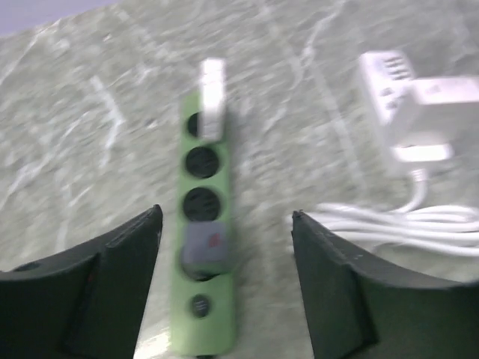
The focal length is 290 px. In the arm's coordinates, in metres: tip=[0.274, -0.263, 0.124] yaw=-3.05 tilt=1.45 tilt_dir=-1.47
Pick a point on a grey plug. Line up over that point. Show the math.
Grey plug: at (203, 247)
Spot straight below the gripper: (230, 250)
Offset right in the picture ≈ -0.018 m
Offset up in the picture ≈ 0.001 m
Picture right, in the arm's axes = (cos(yaw), sin(yaw)) = (cos(-3.05), sin(-3.05)) = (-0.996, -0.091)
Picture up, in the arm's axes = (-sin(yaw), cos(yaw)) = (0.091, -0.996)
Move = offset right * picture right + offset up * picture up = -0.018 * (-0.996, -0.091) + 0.001 * (0.091, -0.996) = (0.018, 0.001) m
Goal = tip + move = (0.274, -0.263) + (0.018, 0.001) = (0.292, -0.262) m
Distance to move = sqrt(0.018^2 + 0.001^2) = 0.018 m
Lined up already (within 0.02 m)? 0.018 < 0.02, so yes
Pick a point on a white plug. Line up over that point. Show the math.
White plug: at (213, 98)
Spot straight below the gripper: (230, 250)
Offset right in the picture ≈ -0.016 m
Offset up in the picture ≈ 0.116 m
Picture right, in the arm's axes = (cos(yaw), sin(yaw)) = (cos(-3.05), sin(-3.05)) = (-0.996, -0.091)
Picture up, in the arm's axes = (-sin(yaw), cos(yaw)) = (0.091, -0.996)
Move = offset right * picture right + offset up * picture up = -0.016 * (-0.996, -0.091) + 0.116 * (0.091, -0.996) = (0.026, -0.114) m
Goal = tip + move = (0.274, -0.263) + (0.026, -0.114) = (0.300, -0.377) m
Distance to move = sqrt(0.026^2 + (-0.114)^2) = 0.117 m
Lined up already (within 0.02 m)? 0.117 >= 0.02, so no
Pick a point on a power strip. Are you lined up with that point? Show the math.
Power strip: at (203, 300)
Spot straight below the gripper: (230, 250)
Offset right in the picture ≈ -0.020 m
Offset up in the picture ≈ -0.024 m
Picture right, in the arm's axes = (cos(yaw), sin(yaw)) = (cos(-3.05), sin(-3.05)) = (-0.996, -0.091)
Picture up, in the arm's axes = (-sin(yaw), cos(yaw)) = (0.091, -0.996)
Move = offset right * picture right + offset up * picture up = -0.020 * (-0.996, -0.091) + (-0.024) * (0.091, -0.996) = (0.018, 0.026) m
Goal = tip + move = (0.274, -0.263) + (0.018, 0.026) = (0.292, -0.237) m
Distance to move = sqrt(0.018^2 + 0.026^2) = 0.032 m
Lined up (within 0.02 m)? 0.032 >= 0.02, so no
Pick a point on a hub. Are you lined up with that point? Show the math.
Hub: at (408, 105)
Spot straight below the gripper: (230, 250)
Offset right in the picture ≈ 0.144 m
Offset up in the picture ≈ 0.119 m
Picture right, in the arm's axes = (cos(yaw), sin(yaw)) = (cos(-3.05), sin(-3.05)) = (-0.996, -0.091)
Picture up, in the arm's axes = (-sin(yaw), cos(yaw)) = (0.091, -0.996)
Move = offset right * picture right + offset up * picture up = 0.144 * (-0.996, -0.091) + 0.119 * (0.091, -0.996) = (-0.133, -0.132) m
Goal = tip + move = (0.274, -0.263) + (-0.133, -0.132) = (0.141, -0.395) m
Distance to move = sqrt((-0.133)^2 + (-0.132)^2) = 0.187 m
Lined up (within 0.02 m)? 0.187 >= 0.02, so no
